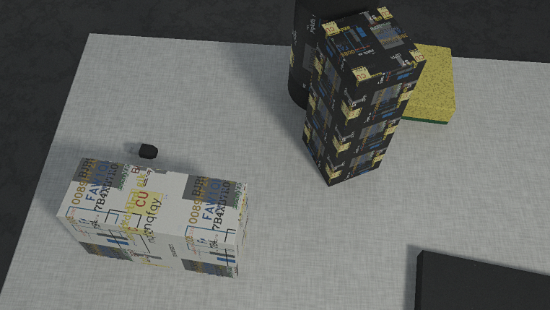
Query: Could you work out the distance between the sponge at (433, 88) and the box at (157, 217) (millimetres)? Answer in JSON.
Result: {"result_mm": 373}
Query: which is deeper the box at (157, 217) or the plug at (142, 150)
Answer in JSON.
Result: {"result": "plug"}
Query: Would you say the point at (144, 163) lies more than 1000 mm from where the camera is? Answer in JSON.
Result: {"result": false}
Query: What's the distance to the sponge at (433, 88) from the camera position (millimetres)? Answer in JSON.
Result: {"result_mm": 595}
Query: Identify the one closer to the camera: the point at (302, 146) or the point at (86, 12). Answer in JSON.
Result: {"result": "point at (302, 146)"}
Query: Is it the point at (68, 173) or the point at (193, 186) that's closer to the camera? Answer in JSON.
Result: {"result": "point at (193, 186)"}
